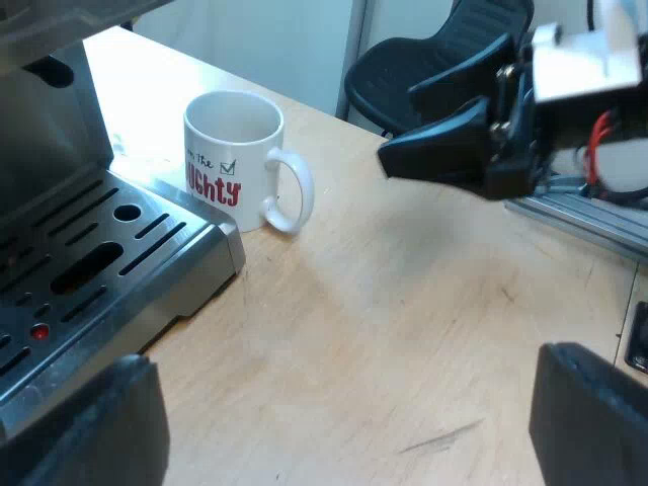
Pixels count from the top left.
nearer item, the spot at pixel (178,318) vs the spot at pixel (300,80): spot at pixel (178,318)
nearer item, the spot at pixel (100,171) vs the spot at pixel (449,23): spot at pixel (100,171)
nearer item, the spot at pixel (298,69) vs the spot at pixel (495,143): spot at pixel (495,143)
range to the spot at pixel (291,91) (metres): 1.5
